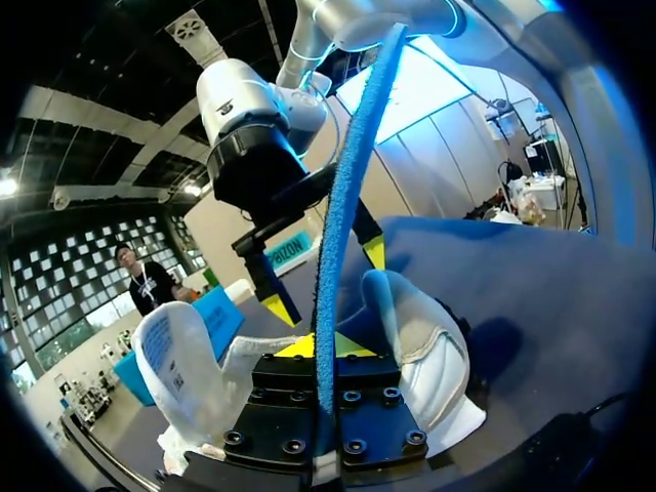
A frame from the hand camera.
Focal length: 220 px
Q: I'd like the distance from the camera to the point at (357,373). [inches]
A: 2.9 inches
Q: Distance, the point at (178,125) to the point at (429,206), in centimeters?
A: 572.3 centimeters
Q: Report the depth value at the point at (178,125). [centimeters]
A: 378.8 centimeters
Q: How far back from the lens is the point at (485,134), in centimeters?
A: 179.2 centimeters
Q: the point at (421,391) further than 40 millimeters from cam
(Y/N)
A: Y
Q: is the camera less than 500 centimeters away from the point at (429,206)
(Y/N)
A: Y
